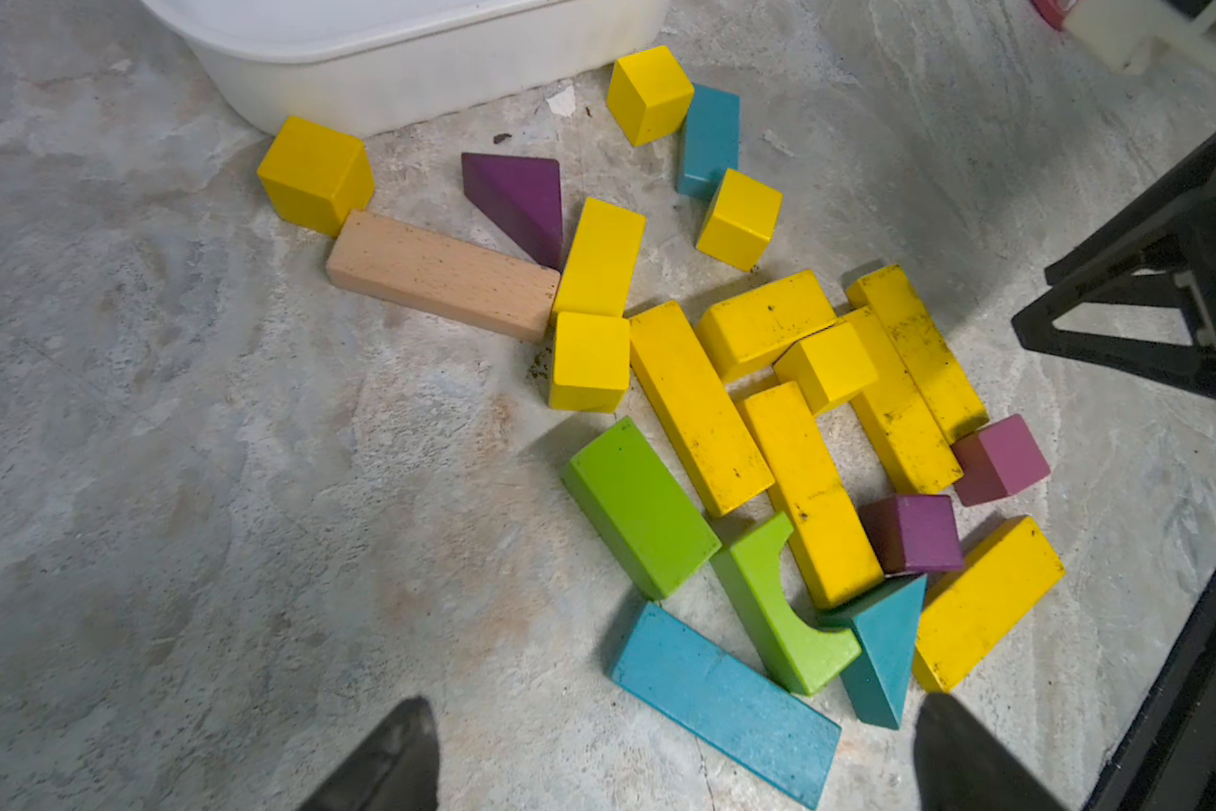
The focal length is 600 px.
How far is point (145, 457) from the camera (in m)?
0.216
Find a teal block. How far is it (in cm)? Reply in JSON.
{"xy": [672, 669], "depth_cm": 22.5}
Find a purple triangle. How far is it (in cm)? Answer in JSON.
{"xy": [511, 188], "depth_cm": 25.8}
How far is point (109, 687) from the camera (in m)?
0.193
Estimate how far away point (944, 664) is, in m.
0.252
